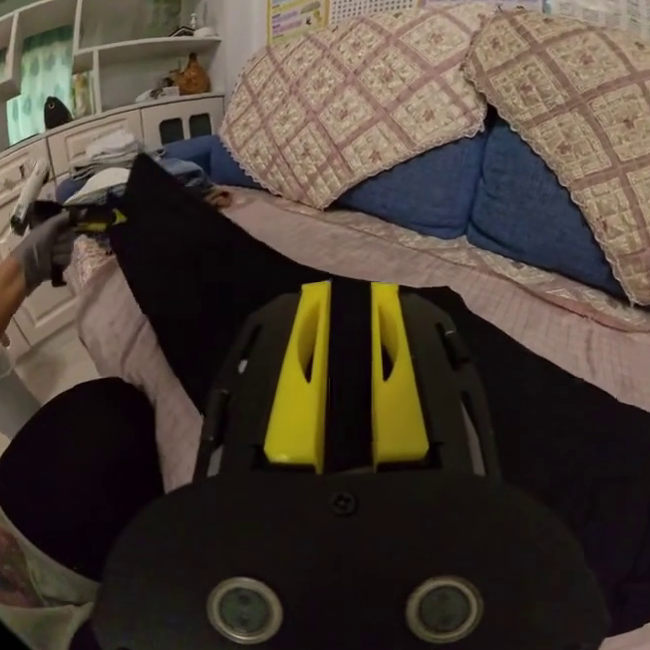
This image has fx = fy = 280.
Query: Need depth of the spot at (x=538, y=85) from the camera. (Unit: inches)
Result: 12.7 in
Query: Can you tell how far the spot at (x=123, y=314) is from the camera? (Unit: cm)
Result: 45.0 cm
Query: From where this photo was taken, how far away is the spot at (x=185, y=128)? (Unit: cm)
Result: 123.8 cm
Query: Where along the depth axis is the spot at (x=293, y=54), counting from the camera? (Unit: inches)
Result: 26.4 in
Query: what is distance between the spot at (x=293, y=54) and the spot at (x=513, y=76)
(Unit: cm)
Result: 72.8 cm
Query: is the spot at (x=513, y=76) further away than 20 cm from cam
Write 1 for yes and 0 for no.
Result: 1
